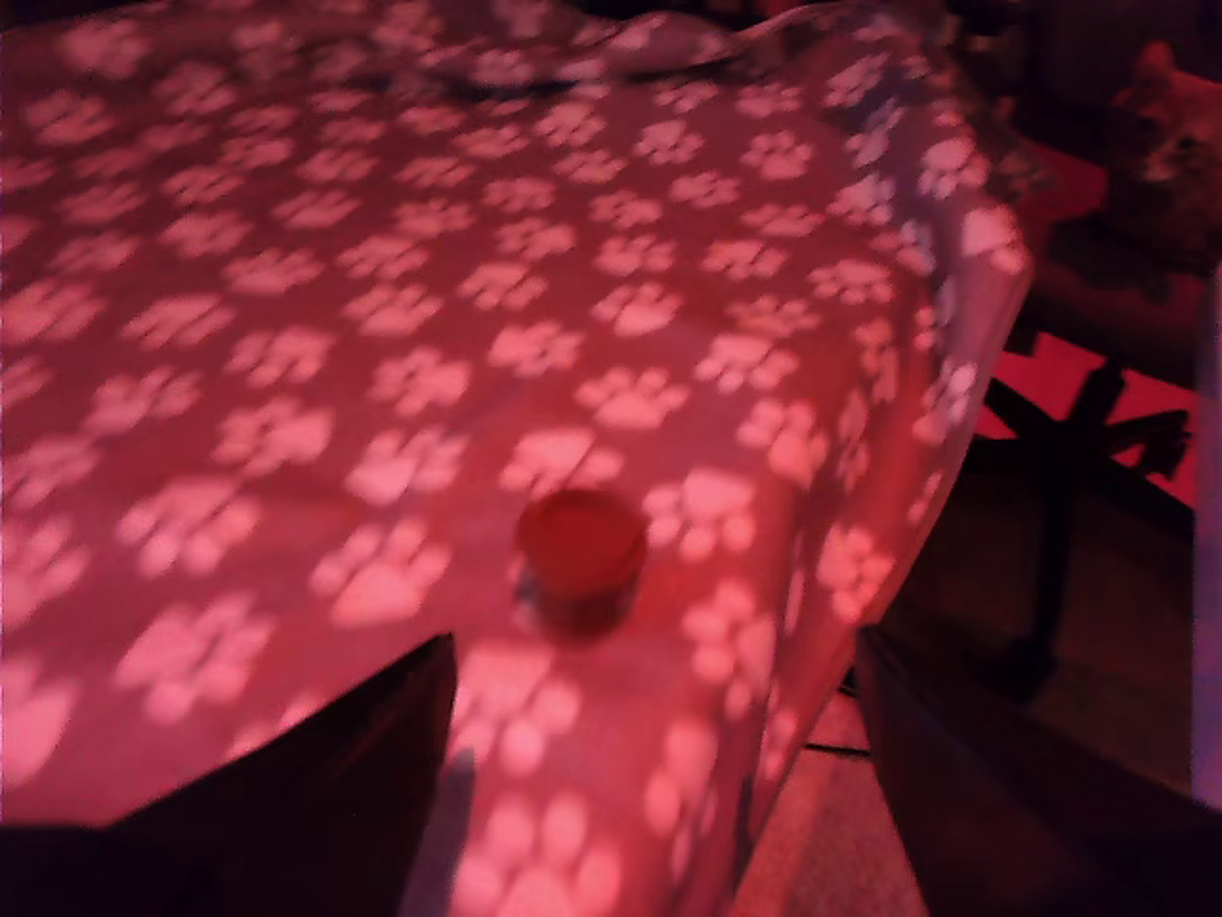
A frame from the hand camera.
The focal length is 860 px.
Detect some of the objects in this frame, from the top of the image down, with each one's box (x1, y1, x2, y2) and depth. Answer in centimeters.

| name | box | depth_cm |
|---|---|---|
| paw print blanket | [0, 0, 1029, 917] | 31.1 |
| cat plush toy | [1104, 42, 1222, 273] | 86.3 |
| black metal stand | [964, 359, 1191, 703] | 119.3 |
| small red cup | [517, 489, 647, 636] | 18.9 |

